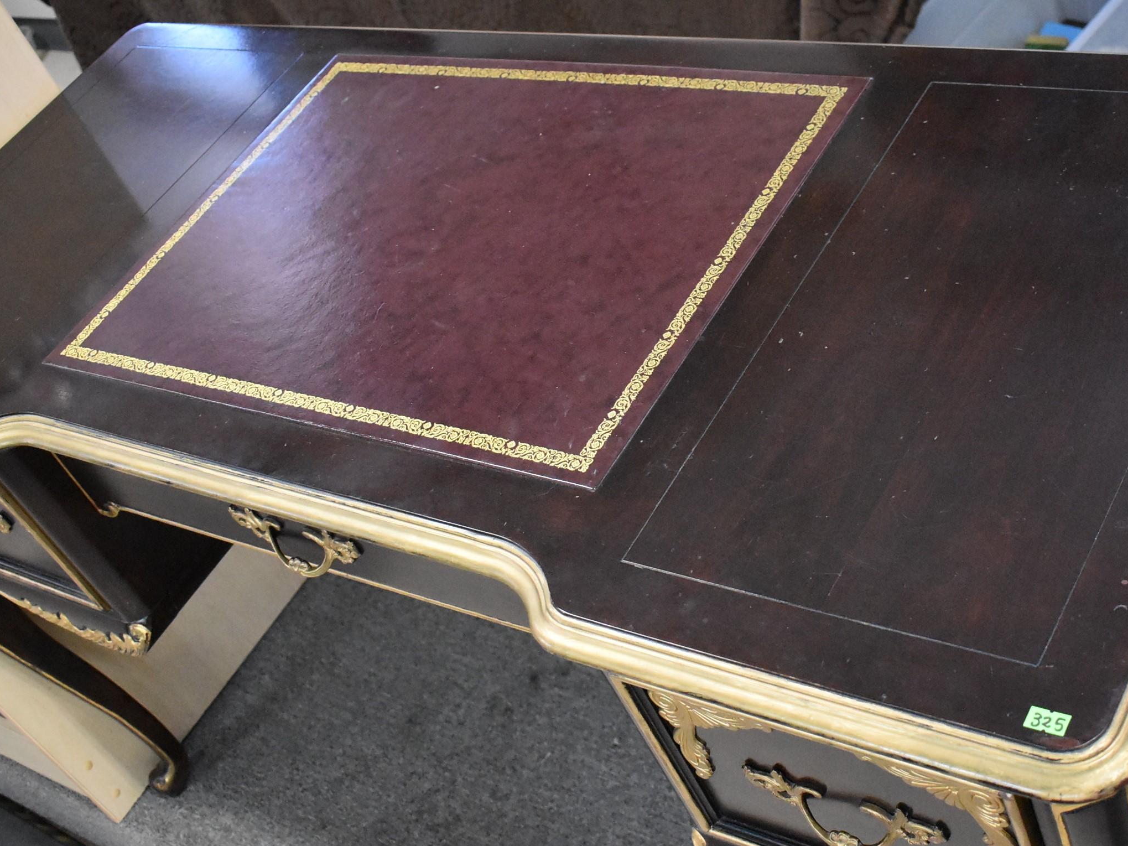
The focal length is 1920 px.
> please estimate depth for the burgundy leather writing surface
Its depth is about 173 cm.
> From where this photo was taken, how far away is the surface at (804, 774)?
Approximately 149 cm.
> Estimate the distance between the camera and the surface at (217, 436).
I'd say 162 cm.
> How far into the scene is the surface at (804, 317), counting from the camera?
Estimated at 155 cm.
> how far apart the burgundy leather writing surface near (472, 249) and the surface at (804, 317)
I'd say 34 cm.
